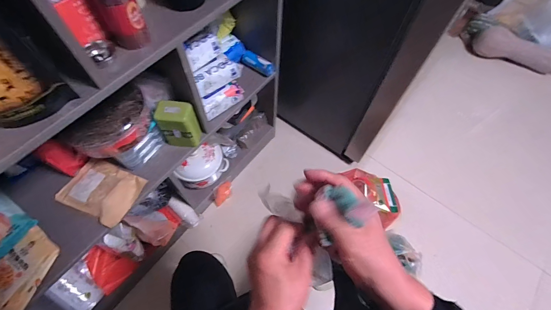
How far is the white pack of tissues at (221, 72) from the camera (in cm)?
77.3
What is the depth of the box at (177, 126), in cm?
73.2
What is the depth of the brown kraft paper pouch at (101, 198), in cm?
70.5
